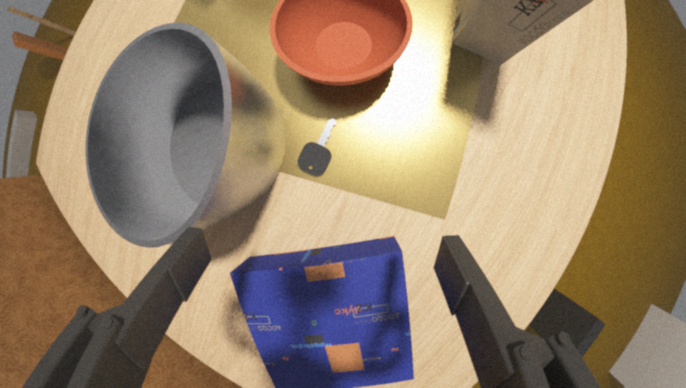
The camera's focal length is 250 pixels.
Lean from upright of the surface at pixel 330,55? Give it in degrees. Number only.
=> 90
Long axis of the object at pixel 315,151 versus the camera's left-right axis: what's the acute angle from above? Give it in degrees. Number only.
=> 64
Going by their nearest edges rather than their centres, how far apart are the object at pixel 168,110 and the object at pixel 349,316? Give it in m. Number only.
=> 0.042
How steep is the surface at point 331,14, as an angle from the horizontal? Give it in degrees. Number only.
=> 47
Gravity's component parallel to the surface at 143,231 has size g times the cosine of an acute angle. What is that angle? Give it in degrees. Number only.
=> 0
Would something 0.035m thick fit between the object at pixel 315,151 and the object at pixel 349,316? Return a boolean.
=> True
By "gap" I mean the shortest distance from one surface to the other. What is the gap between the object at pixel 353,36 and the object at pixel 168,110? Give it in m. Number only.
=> 0.023
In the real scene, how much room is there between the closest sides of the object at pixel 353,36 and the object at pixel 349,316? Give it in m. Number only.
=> 0.123
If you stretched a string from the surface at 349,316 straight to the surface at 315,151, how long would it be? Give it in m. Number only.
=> 0.138
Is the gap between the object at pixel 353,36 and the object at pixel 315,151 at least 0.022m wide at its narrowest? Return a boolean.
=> True
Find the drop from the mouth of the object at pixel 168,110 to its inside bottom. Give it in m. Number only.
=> 0.103
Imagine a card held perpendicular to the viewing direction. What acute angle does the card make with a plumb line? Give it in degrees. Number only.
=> 83
